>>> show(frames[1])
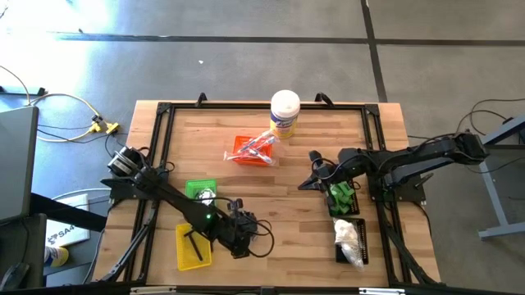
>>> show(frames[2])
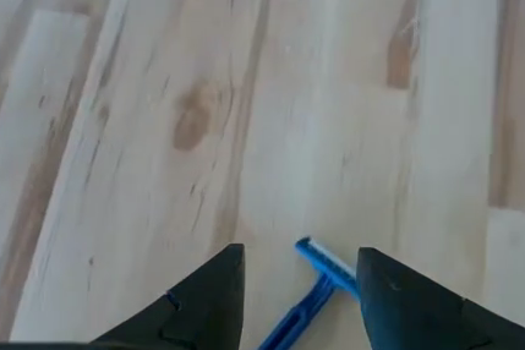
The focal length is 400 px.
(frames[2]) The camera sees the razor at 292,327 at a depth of 0.180 m.
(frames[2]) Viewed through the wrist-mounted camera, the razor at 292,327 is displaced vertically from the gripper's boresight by 0.060 m down.
